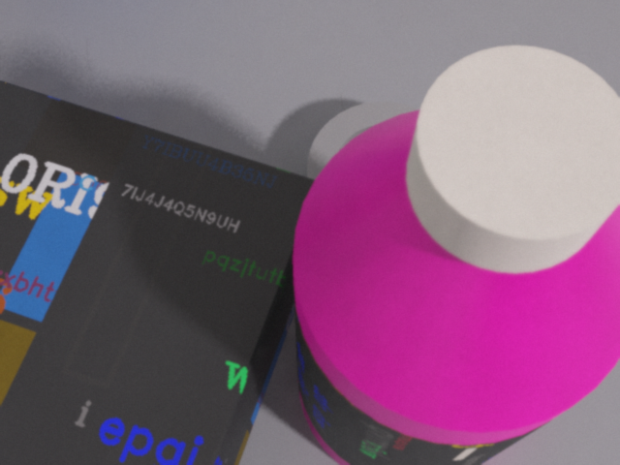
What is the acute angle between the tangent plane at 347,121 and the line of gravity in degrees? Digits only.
90

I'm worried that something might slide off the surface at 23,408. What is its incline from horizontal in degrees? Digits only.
0

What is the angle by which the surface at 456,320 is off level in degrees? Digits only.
57

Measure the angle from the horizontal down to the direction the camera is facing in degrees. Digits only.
68

